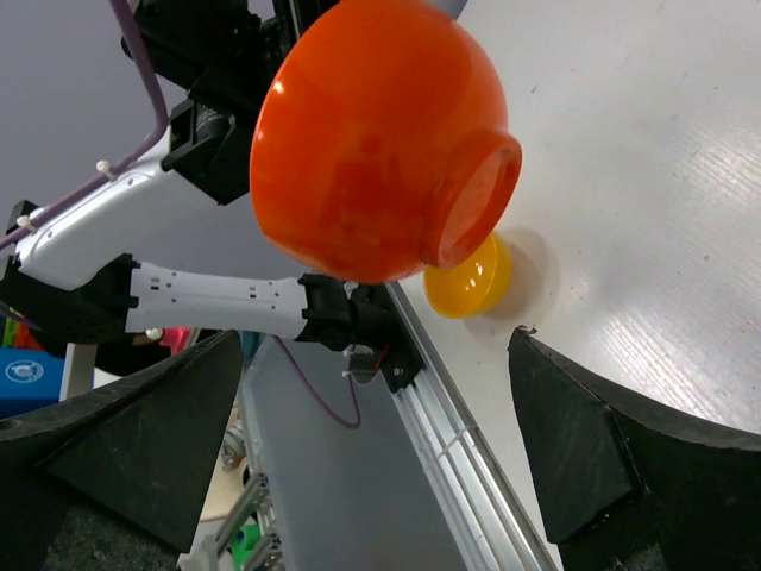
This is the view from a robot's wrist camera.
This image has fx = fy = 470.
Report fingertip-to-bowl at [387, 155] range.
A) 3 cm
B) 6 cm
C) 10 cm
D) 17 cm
B
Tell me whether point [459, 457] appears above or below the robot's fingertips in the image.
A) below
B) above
A
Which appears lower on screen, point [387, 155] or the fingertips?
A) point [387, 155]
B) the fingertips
B
